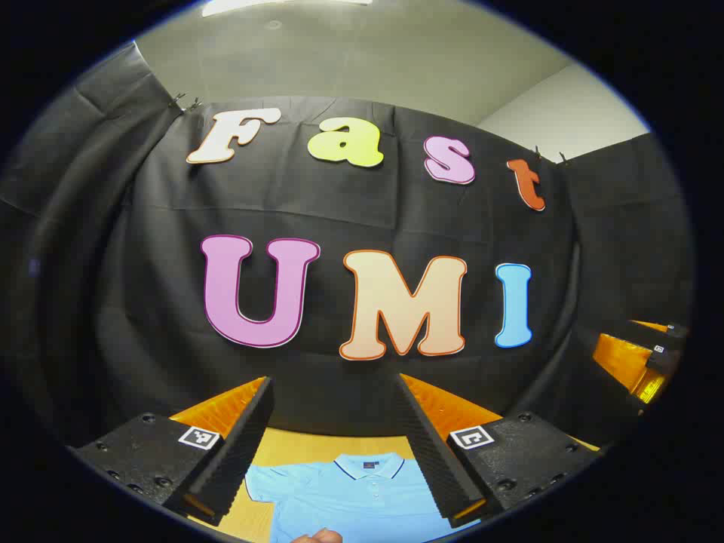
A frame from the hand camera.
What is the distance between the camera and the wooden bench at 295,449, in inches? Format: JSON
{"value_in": 16.8}
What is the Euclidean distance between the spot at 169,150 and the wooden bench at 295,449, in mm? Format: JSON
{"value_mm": 1145}
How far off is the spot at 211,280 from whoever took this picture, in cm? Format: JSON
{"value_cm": 49.8}
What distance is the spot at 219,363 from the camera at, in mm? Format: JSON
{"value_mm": 486}
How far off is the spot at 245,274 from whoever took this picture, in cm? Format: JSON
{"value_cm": 51.7}
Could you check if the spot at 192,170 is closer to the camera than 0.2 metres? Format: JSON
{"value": false}
